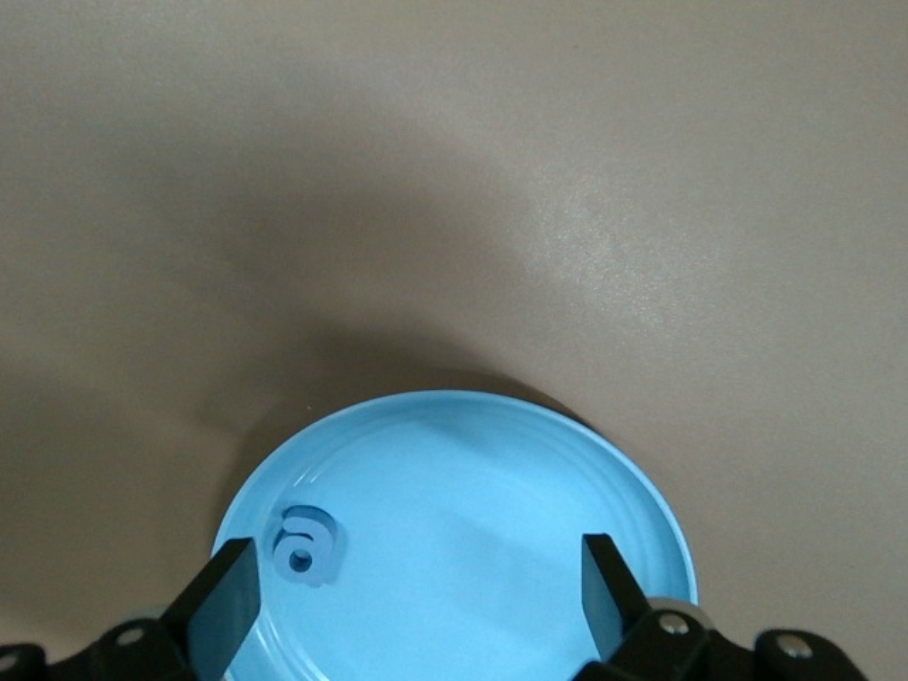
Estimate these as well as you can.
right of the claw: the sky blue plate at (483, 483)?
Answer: yes
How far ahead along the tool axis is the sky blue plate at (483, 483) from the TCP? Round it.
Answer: 0.06 metres
